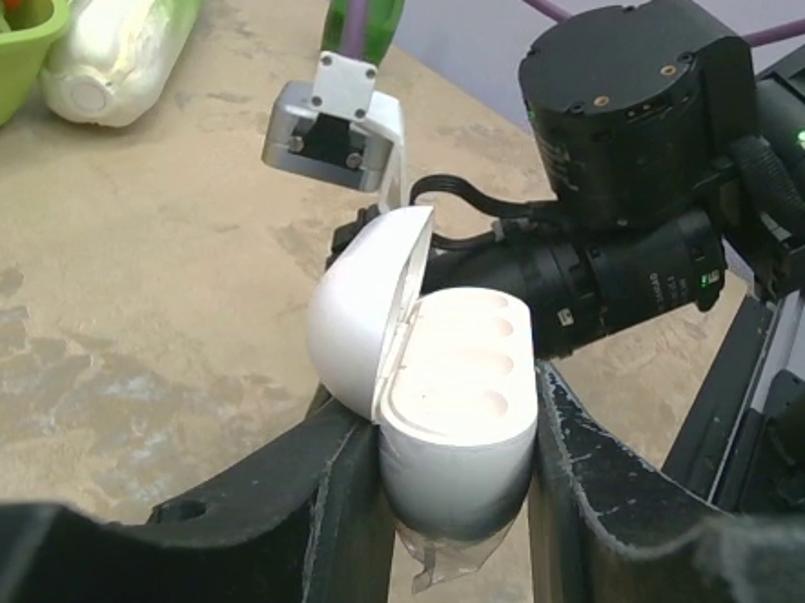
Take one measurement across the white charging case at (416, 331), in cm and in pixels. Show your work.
Actual size: about 5.4 cm
Endpoints: (361, 231), (517, 511)
Size in the image = sqrt((517 - 361)^2 + (511 - 231)^2) = 321 px
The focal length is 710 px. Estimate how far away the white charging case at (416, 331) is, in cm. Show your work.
Depth = focal length * actual size / size in the image = 710 * 5.4 / 321 = 11.9 cm
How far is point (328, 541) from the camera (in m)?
0.075
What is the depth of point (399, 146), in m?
0.236
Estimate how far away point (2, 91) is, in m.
0.407
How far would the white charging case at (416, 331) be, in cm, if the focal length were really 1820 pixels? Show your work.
Depth = focal length * actual size / size in the image = 1820 * 5.4 / 321 = 30.6 cm
